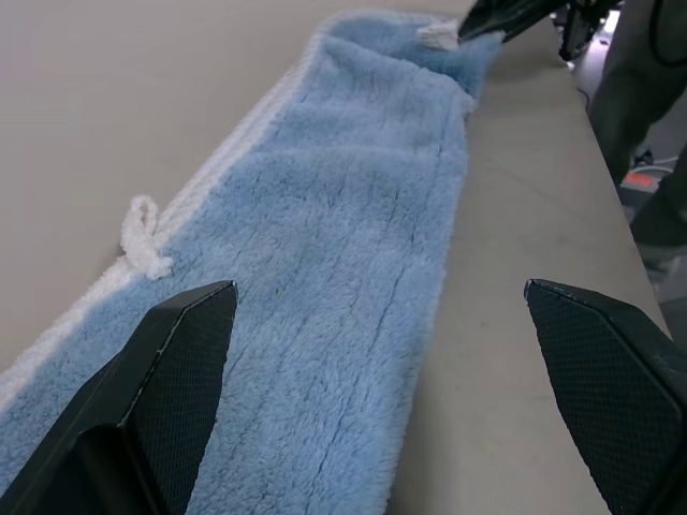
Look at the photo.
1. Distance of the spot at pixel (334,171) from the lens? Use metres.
Around 0.17 m.
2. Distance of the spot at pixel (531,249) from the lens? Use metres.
Around 0.17 m.
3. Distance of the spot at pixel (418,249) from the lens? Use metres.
Around 0.15 m.
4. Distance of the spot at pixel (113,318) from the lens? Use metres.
Around 0.13 m.
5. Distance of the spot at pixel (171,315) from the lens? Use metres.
Around 0.07 m.
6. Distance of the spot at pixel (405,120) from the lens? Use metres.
Around 0.20 m.
